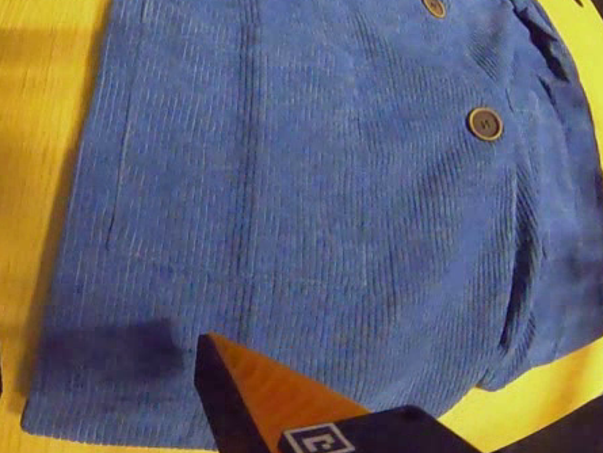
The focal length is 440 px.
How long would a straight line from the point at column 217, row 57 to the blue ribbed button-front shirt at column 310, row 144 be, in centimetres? 6.4
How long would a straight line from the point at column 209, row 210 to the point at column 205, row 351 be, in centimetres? 6.6
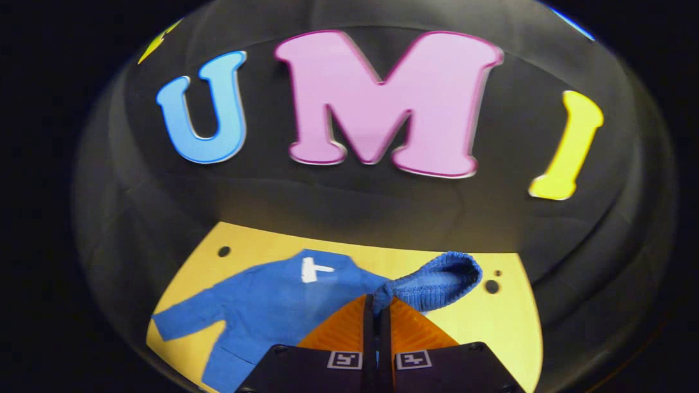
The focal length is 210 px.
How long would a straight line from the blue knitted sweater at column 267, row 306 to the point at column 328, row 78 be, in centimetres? 57.0
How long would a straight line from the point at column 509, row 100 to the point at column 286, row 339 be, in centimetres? 69.0
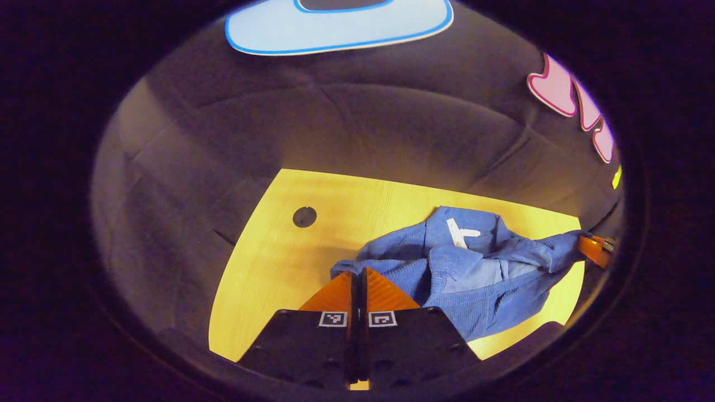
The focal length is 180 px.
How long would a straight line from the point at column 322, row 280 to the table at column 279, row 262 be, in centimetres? 10.9
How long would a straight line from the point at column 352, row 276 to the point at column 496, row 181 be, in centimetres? 39.6
